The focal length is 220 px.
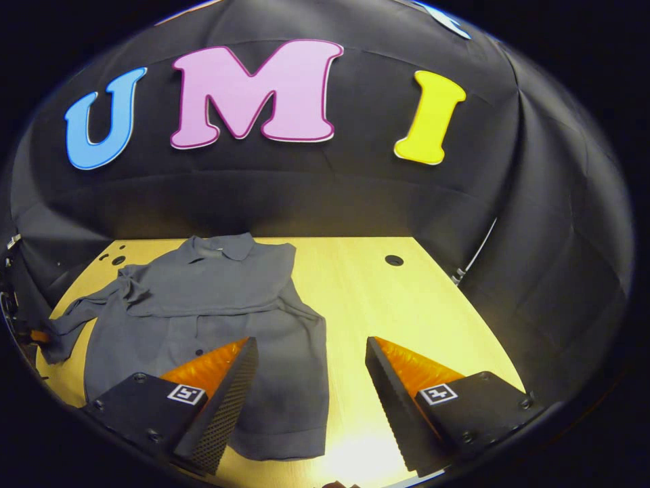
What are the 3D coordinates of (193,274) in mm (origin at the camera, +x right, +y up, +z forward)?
(-317, -82, 454)

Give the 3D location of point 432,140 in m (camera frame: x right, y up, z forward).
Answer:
(0.279, 0.299, 0.447)

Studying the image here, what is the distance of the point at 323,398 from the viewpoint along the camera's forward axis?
23.9 cm

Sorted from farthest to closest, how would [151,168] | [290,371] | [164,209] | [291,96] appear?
[164,209] → [151,168] → [291,96] → [290,371]

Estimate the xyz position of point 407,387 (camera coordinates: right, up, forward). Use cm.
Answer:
(4.0, -7.6, 7.6)

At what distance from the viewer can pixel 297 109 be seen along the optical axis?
360 millimetres

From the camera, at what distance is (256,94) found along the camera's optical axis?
31.6 centimetres

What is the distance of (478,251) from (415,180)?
396 millimetres

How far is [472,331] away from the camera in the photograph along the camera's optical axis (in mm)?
359

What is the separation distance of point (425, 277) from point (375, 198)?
28.1cm

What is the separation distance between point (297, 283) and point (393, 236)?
405mm

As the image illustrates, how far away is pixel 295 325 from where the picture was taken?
36.1cm

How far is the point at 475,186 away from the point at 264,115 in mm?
648

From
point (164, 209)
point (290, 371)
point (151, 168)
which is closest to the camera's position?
point (290, 371)

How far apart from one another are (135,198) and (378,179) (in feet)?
2.233

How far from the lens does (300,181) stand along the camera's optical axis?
505mm

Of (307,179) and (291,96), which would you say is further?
(307,179)

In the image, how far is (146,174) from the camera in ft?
1.248

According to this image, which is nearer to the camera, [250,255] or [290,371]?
[290,371]

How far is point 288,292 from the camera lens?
427 millimetres

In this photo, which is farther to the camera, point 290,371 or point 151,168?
point 151,168

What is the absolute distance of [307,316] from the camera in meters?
0.367

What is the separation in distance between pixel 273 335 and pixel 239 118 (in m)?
0.477
